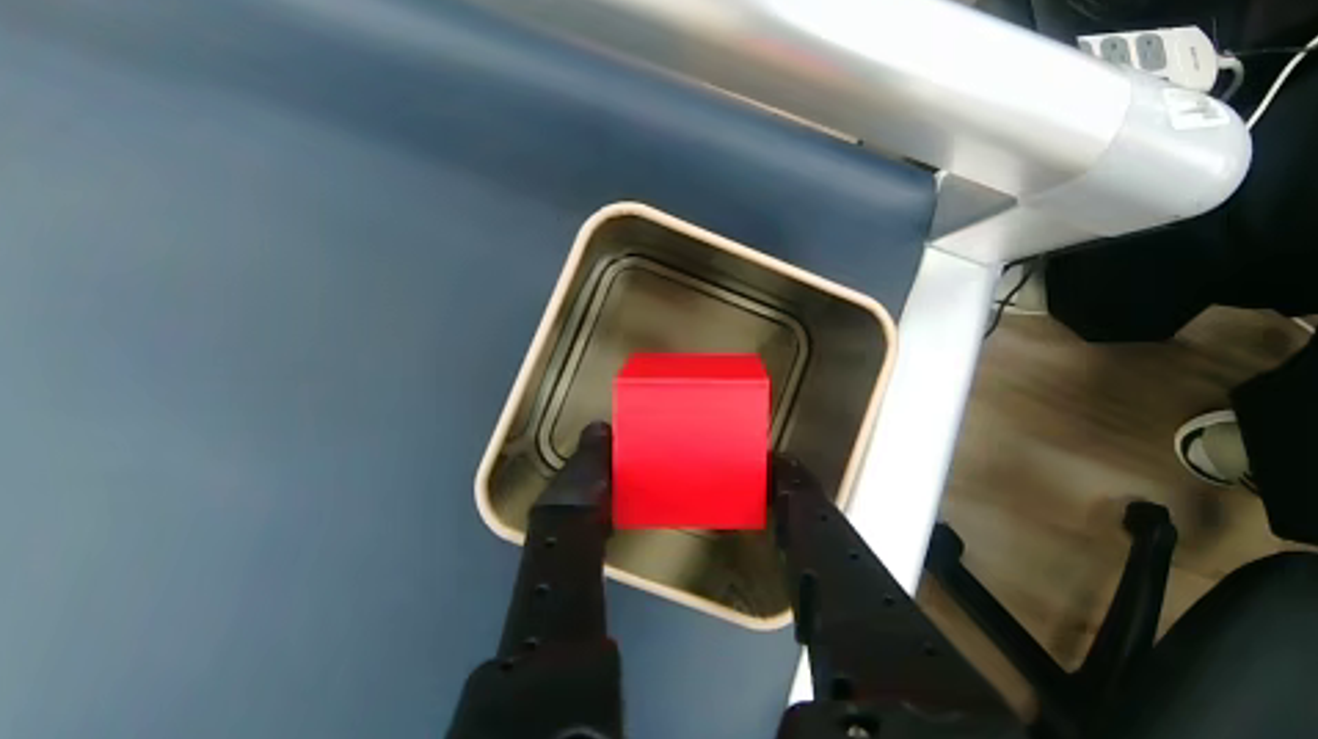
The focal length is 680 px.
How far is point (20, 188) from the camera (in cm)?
23.7
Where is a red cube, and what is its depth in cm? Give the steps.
Location: (690, 442)
Opposite edges: (613, 442), (770, 442)
Apparent size = 770 − 613 = 157 px
Real size ≈ 3.4 cm
Distance = focal length × real size / apparent size = 680 × 3.4 / 157 = 14.7 cm
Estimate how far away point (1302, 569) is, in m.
0.567
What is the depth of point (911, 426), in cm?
25.0
